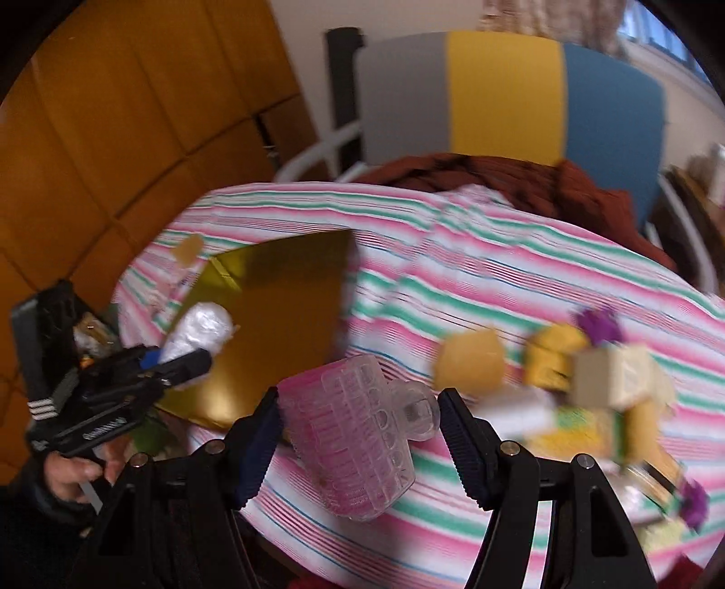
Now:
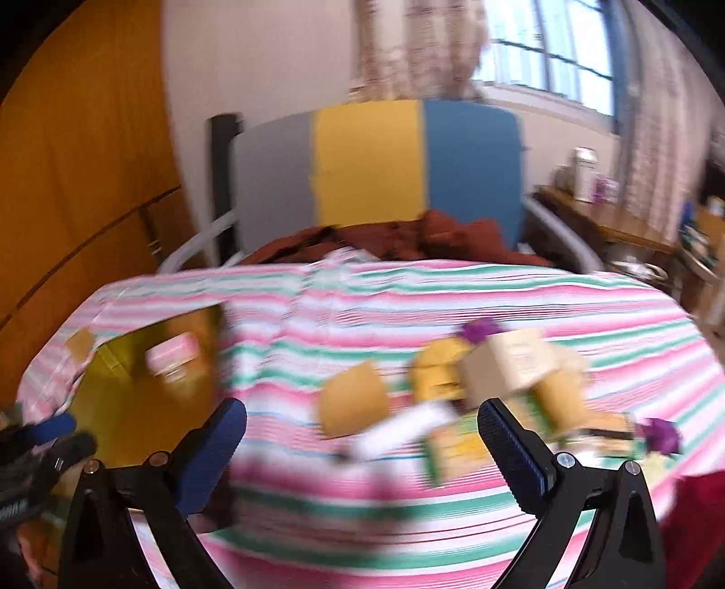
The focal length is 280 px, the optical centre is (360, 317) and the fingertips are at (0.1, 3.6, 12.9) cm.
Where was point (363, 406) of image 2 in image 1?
[478, 371]
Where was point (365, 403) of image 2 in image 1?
[481, 368]
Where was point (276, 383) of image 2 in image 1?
[398, 324]
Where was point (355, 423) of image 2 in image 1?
[467, 385]
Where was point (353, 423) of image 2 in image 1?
[466, 385]
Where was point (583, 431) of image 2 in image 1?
[645, 465]
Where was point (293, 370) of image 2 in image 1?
[416, 313]
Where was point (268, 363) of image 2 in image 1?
[392, 299]
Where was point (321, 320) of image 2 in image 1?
[450, 263]
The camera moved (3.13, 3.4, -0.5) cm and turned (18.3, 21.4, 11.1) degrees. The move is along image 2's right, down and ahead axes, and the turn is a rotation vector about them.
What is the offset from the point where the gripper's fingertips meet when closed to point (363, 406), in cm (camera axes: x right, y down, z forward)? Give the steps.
Match in image 1: (478, 371)
Lens distortion: small
Without the rotation = (478, 371) rotated by (-18.3, -21.4, -11.1) degrees = (390, 449)
Parallax in y = 449 - 406 = 43 px
Pixels from centre = 449 - 317 = 132 px
Depth = (focal length * move down - pixels from centre * move ahead) / parallax = (280 * 3.4 - 132 * (-0.5)) / 43 = (952 - (-66)) / 43 = 1018 / 43 = 23.7 cm
Right of the camera: about 0.2 cm
Down from the camera: about 7.8 cm
From the fingertips = (right, down, depth) - fingertips = (0.2, 7.8, 23.7) - (0.1, 3.6, 12.9) = (0.1, 4.2, 10.8) cm
Between the fingers? no
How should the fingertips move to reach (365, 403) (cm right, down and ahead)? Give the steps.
Match in image 1: (481, 368)
Lens distortion: small
Without the rotation = (481, 368) rotated by (-18.3, -21.4, -11.1) degrees = (392, 444)
Parallax in y = 444 - 403 = 41 px
Pixels from centre = 444 - 317 = 127 px
Depth = (focal length * move down - pixels from centre * move ahead) / parallax = (280 * 3.4 - 127 * (-0.5)) / 41 = (952 - (-63.5)) / 41 = 1015.5 / 41 = 24.8 cm
Right of the camera: about 0.4 cm
Down from the camera: about 7.9 cm
From the fingertips = (right, down, depth) - fingertips = (0.4, 7.9, 24.8) - (0.1, 3.6, 12.9) = (0.3, 4.3, 11.9) cm
Between the fingers? no
